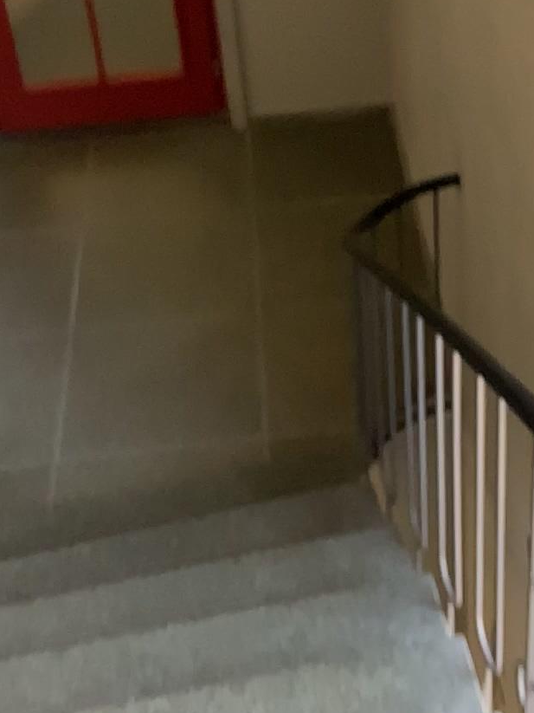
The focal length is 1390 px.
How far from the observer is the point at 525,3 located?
9.07 feet

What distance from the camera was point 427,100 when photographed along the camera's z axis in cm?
470

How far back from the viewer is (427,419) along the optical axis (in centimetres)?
337

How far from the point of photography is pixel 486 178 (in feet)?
12.7

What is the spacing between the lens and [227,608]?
12.0 ft

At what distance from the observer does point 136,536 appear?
4244 mm

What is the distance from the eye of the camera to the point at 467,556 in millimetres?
3296

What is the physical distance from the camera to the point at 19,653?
361 centimetres

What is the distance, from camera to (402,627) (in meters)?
3.41
